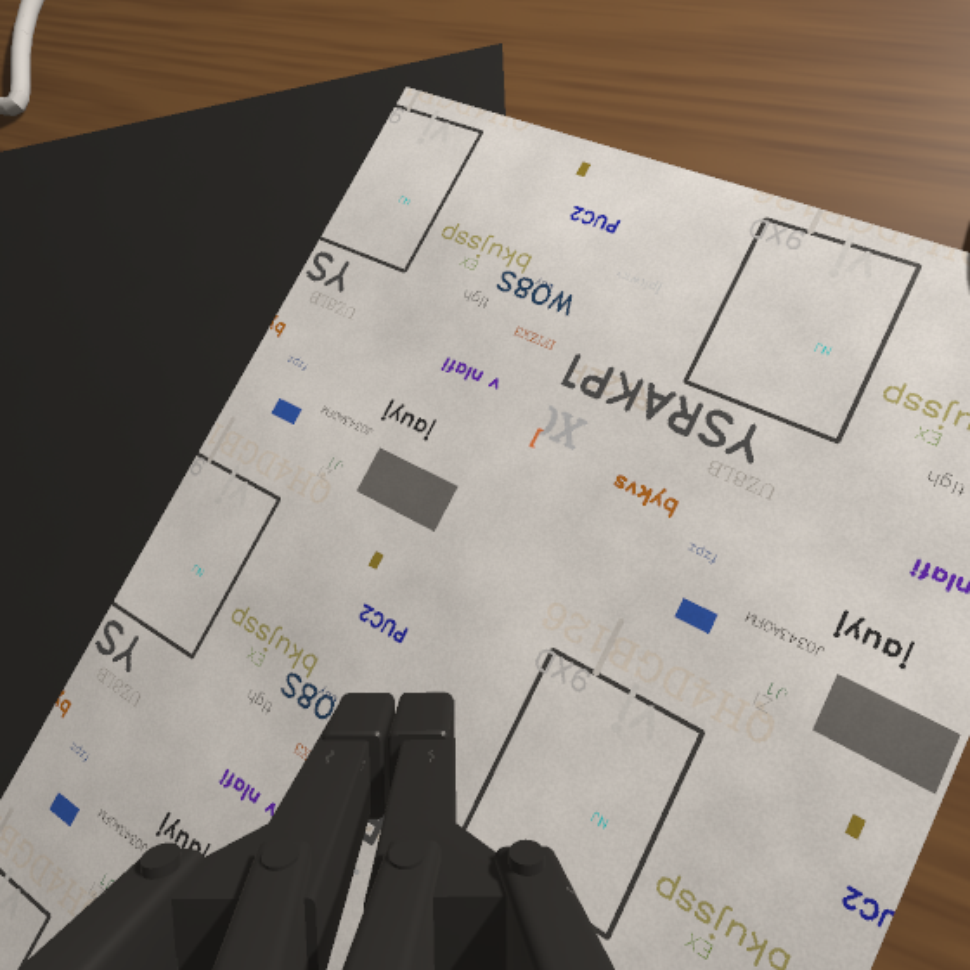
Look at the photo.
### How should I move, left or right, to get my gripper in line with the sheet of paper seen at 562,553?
The sheet of paper seen at 562,553? right.

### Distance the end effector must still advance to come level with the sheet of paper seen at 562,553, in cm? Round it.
Something like 4 cm.

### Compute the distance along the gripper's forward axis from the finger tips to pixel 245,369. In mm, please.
78 mm along the approach axis.

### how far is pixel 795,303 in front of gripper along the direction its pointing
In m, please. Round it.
Close to 0.05 m.

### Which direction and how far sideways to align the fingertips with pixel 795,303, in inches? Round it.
It's 4 in right.

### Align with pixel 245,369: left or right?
Left!

